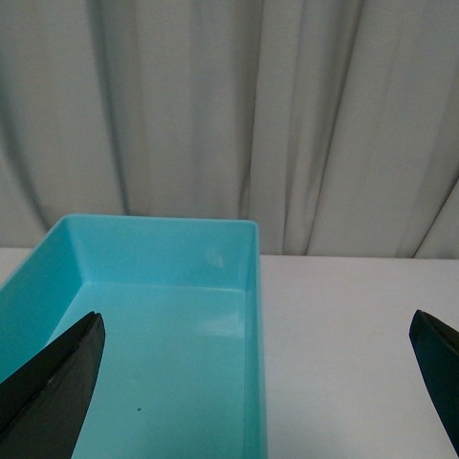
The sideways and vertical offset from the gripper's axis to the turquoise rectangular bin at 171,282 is 6.8 centimetres left and 23.6 centimetres down.
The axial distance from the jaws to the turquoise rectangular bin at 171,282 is 32.7 centimetres.
